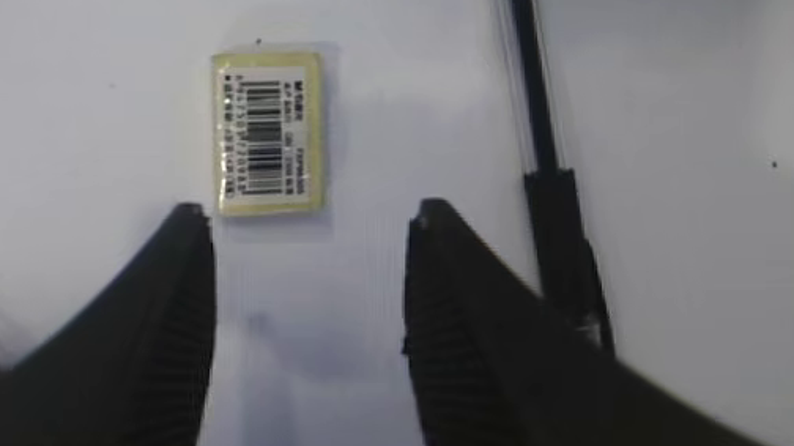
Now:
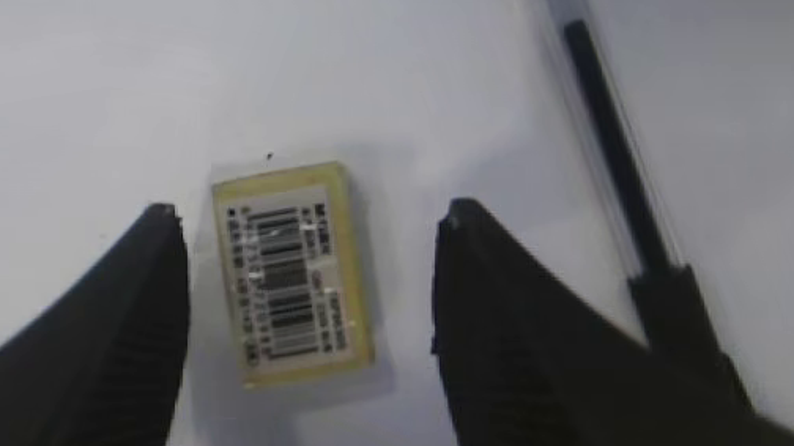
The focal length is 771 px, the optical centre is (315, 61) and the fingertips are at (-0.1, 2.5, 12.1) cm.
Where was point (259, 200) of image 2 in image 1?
[251, 71]
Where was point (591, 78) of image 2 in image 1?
[524, 15]
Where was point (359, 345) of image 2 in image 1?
[314, 193]
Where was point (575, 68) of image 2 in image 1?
[513, 9]
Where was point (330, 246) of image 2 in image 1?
[302, 115]
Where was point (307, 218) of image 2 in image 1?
[288, 91]
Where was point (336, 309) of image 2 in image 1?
[300, 163]
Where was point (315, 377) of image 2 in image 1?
[277, 212]
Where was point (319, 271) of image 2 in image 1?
[291, 132]
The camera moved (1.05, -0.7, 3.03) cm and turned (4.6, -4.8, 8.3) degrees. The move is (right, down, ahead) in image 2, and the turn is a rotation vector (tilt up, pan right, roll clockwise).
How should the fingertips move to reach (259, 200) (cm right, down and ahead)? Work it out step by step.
In image 1: (251, 71)
Lens distortion: small
With the camera's turn undone = (251, 71) rotated by (-4.6, 4.8, -8.3) degrees = (322, 137)
Parallax in x = 322 − 259 = 63 px
Pixels from centre = 322 − 315 = 7 px
Depth = (focal length × move right − pixels from centre × move ahead) ÷ parallax = (771 × 1.05 − 7 × 3.03) ÷ 63 = (809.55 − 21.21) ÷ 63 = 788.34 ÷ 63 = 12.5 cm
Right of the camera = (x − centre x) × depth ÷ focal length = (259 − 315) × 12.5 ÷ 771 = -0.9 cm
Down from the camera = (y − centre y) × depth ÷ focal length = (200 − 61) × 12.5 ÷ 771 = 2.3 cm
From the fingertips = (right, down, depth) − fingertips = (-0.9, 2.3, 12.5) − (-0.1, 2.5, 12.1) = (-0.8, -0.2, 0.4) cm
Between the fingers? yes
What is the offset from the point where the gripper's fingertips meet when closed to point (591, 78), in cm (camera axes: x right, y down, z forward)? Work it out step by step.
In image 1: (524, 15)
Lens distortion: small
With the camera's turn undone = (524, 15) rotated by (-4.6, 4.8, -8.3) degrees = (590, 41)
Parallax in y = 41 − 78 = -37 px
Pixels from centre = 41 − 61 = -20 px
Depth = (focal length × move down − pixels from centre × move ahead) ÷ parallax = (771 × (-0.7) − (-20) × 3.03) ÷ (-37) = (-539.7 − (-60.6)) ÷ (-37) = -479.1 ÷ (-37) = 12.9 cm
Right of the camera = (x − centre x) × depth ÷ focal length = (591 − 315) × 12.9 ÷ 771 = 4.6 cm
Down from the camera = (y − centre y) × depth ÷ focal length = (78 − 61) × 12.9 ÷ 771 = 0.3 cm
From the fingertips = (right, down, depth) − fingertips = (4.6, 0.3, 12.9) − (-0.1, 2.5, 12.1) = (4.7, -2.2, 0.8) cm
Between the fingers? no
